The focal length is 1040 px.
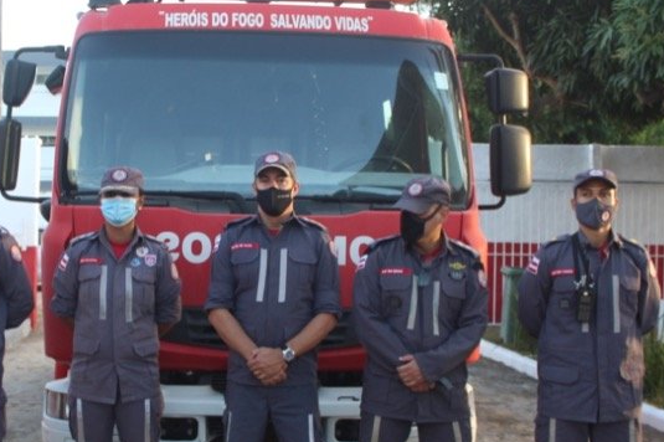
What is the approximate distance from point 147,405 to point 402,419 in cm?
114

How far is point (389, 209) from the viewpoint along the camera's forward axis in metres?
5.17

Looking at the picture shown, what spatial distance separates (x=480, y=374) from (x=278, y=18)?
6.63 m

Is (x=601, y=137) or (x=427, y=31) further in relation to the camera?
(x=601, y=137)

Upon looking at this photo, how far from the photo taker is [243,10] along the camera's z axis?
5549mm

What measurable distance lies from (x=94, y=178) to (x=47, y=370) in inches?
253

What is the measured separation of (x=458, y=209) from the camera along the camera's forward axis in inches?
210

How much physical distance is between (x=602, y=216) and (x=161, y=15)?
2.45 m

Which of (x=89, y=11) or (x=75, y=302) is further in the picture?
(x=89, y=11)

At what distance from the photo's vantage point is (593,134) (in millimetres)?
18889

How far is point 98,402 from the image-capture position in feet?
14.9

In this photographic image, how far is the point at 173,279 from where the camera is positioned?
4666mm

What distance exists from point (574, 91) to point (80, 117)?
369 inches

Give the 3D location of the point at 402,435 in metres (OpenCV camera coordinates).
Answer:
(0.32, 0.96, 4.67)

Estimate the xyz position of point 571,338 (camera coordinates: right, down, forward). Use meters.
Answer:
(1.05, 0.52, 4.71)

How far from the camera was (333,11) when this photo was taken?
562 centimetres

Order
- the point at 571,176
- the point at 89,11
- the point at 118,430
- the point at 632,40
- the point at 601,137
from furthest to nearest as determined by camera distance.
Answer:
the point at 601,137 > the point at 571,176 > the point at 632,40 > the point at 89,11 > the point at 118,430

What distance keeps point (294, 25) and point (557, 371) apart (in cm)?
223

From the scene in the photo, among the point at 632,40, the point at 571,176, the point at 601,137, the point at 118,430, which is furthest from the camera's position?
the point at 601,137

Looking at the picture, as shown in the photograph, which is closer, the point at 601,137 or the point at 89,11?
the point at 89,11

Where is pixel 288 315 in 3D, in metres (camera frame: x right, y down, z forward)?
(-0.19, 0.42, 4.65)

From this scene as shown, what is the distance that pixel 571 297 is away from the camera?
15.5 feet

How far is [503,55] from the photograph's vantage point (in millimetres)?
14630
